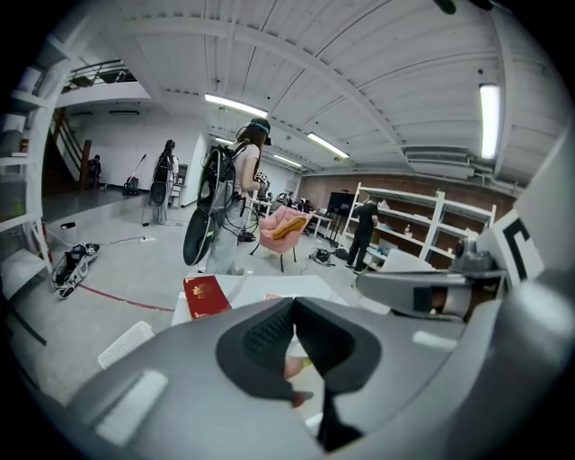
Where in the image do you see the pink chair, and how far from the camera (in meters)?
<286, 229>, 1.75 m

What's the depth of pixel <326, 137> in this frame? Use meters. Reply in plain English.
From the viewpoint of this photo, pixel <326, 137> is 3.07 m away.

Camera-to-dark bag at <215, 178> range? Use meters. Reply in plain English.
The z-distance from the camera to the dark bag at <215, 178> is 0.81 m.

